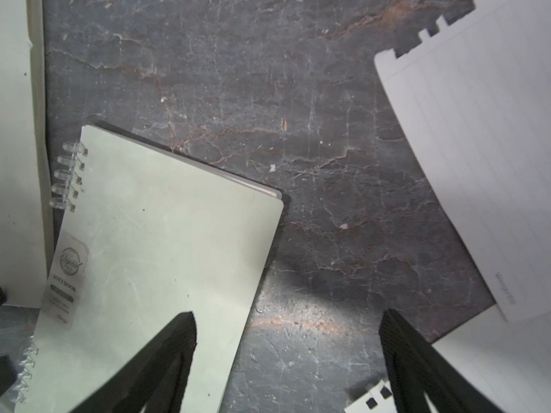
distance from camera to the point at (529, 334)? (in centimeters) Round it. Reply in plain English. The point at (529, 334) sits about 11 centimeters away.
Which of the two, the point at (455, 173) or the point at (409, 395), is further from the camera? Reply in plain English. It's the point at (455, 173).
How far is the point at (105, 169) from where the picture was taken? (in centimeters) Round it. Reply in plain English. 16 centimeters or so.
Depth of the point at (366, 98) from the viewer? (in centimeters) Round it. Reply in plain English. Maybe 13 centimeters.
